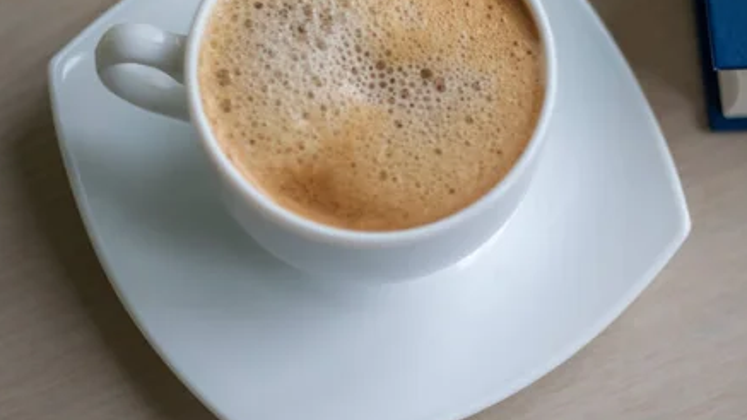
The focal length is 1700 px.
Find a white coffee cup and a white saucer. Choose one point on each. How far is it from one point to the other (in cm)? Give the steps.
White coffee cup: at (264, 209), depth ≈ 39.9 cm
White saucer: at (399, 328), depth ≈ 44.5 cm
Difference across the image ≈ 4.4 cm
Depth difference = 44.5 - 39.9 = 4.6 cm
Total distance = √(difference across the image² + depth difference²) = √(4.4² + 4.6²) = 6.4 cm
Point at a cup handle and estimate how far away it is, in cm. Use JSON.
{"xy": [134, 62], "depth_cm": 41.2}
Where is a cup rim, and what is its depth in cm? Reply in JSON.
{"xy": [325, 227], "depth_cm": 39.9}
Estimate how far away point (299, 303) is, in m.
0.45
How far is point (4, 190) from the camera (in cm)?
46.3
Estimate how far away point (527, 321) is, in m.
0.45
